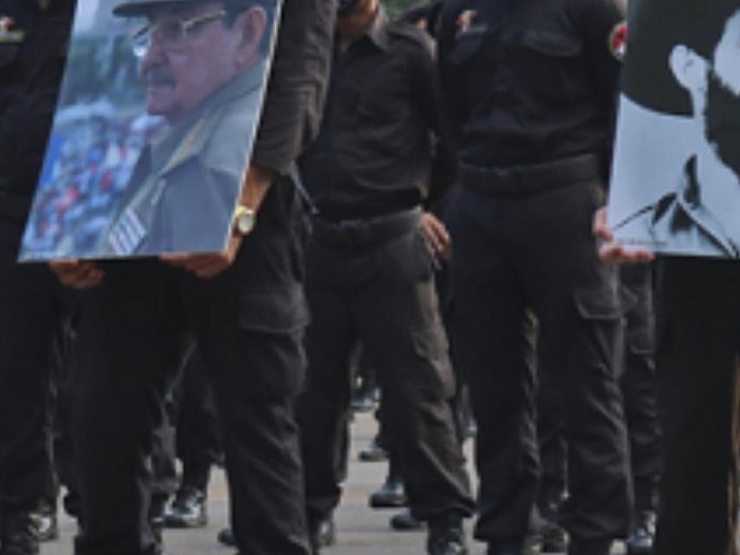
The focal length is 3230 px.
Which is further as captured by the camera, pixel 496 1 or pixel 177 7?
pixel 496 1

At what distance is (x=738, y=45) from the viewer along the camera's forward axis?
721cm

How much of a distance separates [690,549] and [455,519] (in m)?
3.47

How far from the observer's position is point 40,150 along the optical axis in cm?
1003

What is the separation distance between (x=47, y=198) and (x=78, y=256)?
21cm

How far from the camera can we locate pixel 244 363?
777 centimetres

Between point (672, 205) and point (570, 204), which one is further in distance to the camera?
point (570, 204)

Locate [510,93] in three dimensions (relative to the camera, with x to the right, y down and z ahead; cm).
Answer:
(42, -56, 981)

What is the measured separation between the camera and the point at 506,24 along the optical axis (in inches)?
390

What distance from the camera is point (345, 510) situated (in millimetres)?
15254

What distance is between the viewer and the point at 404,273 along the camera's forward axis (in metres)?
11.0

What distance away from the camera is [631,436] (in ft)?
41.6

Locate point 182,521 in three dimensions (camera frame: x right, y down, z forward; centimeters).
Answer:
(-82, 106, 1408)

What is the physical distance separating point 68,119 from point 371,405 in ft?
64.1

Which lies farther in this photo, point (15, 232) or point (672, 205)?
point (15, 232)

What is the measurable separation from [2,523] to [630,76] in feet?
12.5

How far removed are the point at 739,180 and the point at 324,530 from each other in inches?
218

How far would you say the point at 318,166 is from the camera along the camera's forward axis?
36.9 ft

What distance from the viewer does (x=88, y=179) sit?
7.67 meters

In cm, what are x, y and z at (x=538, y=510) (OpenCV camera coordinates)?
(65, 90, 1257)

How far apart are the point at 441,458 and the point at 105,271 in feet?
10.4
